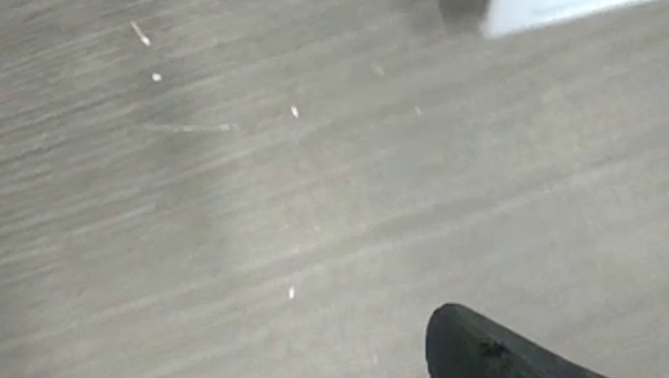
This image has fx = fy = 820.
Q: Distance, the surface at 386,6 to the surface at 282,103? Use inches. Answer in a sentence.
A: As the crow flies, the surface at 386,6 to the surface at 282,103 is 2.2 in.
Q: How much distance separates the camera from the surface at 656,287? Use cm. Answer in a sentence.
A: The estimated depth of the surface at 656,287 from the camera is 37.0 cm.
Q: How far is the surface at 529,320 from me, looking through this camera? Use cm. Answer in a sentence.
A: The surface at 529,320 has a depth from the camera of 36.0 cm.
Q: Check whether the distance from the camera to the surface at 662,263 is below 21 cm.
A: no
